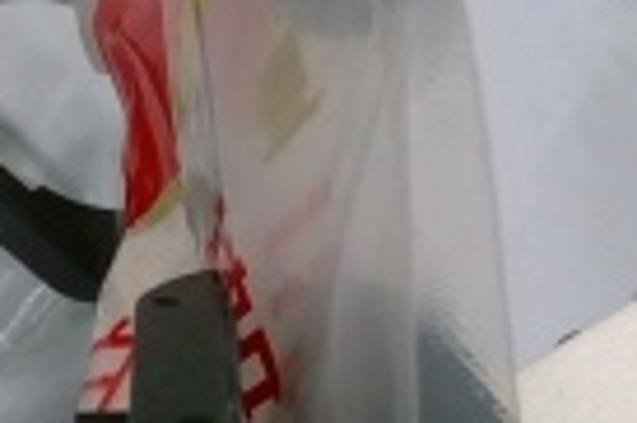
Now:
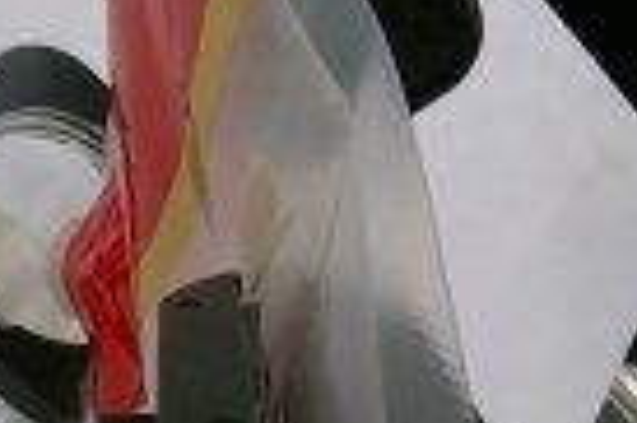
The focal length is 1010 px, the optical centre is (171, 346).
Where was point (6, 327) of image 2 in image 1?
[34, 188]
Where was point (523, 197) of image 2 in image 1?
[542, 104]
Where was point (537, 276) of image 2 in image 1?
[558, 184]
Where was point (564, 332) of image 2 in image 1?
[586, 241]
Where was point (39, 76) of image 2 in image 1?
out of view
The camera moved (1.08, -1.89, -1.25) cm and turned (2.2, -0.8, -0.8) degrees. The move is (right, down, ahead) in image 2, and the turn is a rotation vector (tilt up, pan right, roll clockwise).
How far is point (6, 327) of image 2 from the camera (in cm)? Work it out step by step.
In image 1: (34, 188)
Lens distortion: small
Without the rotation = (34, 188) rotated by (-2.2, 0.8, 0.8) degrees = (51, 226)
Disparity in y = 226 - 327 = -101 px
Pixels from centre = 226 - 346 = -120 px
Depth = (focal length * move down - pixels from centre * move ahead) / disparity = (1010 * (-1.89) - (-120) * (-1.25)) / (-101) = (-1908.9 - 150) / (-101) = -2058.9 / (-101) = 20.4 cm
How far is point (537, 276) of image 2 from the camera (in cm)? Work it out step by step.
In image 1: (558, 184)
Lens distortion: small
Without the rotation = (558, 184) rotated by (-2.2, 0.8, 0.8) degrees = (574, 228)
Disparity in y = 228 - 276 = -48 px
Pixels from centre = 228 - 346 = -118 px
Depth = (focal length * move down - pixels from centre * move ahead) / disparity = (1010 * (-1.89) - (-118) * (-1.25)) / (-48) = (-1908.9 - 147.5) / (-48) = -2056.4 / (-48) = 42.8 cm
